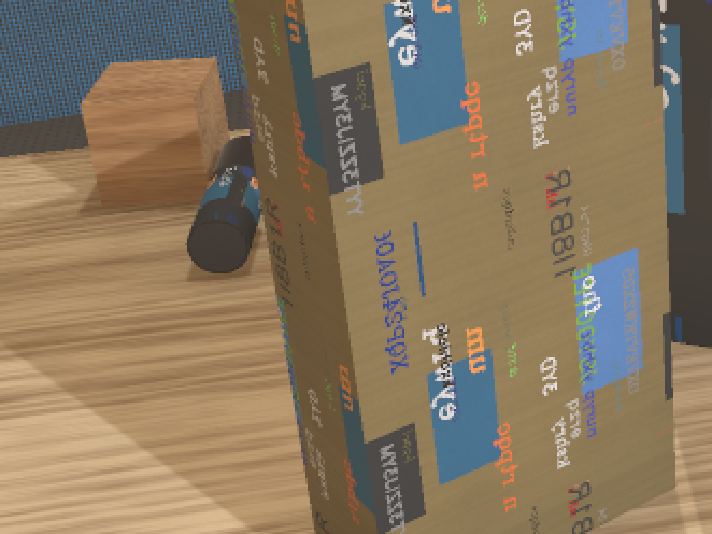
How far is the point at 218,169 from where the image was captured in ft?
1.87

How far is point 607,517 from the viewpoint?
0.39 metres

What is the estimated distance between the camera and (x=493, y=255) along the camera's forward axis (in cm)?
34.2

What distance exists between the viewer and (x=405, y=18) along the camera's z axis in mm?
309

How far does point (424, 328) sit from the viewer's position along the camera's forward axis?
1.116 feet

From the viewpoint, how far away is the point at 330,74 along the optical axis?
0.30 m

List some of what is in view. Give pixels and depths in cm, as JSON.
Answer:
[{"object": "block", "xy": [155, 130], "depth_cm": 58.2}, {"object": "battery", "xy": [226, 212], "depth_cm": 53.5}, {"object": "box", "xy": [461, 186], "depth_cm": 33.1}]

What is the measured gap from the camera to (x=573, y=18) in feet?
1.08

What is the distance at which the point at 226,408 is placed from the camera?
0.47 metres
